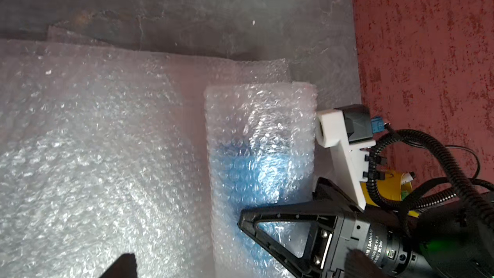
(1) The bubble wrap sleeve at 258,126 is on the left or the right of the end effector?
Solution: Right.
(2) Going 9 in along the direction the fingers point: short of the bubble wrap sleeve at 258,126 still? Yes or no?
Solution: no
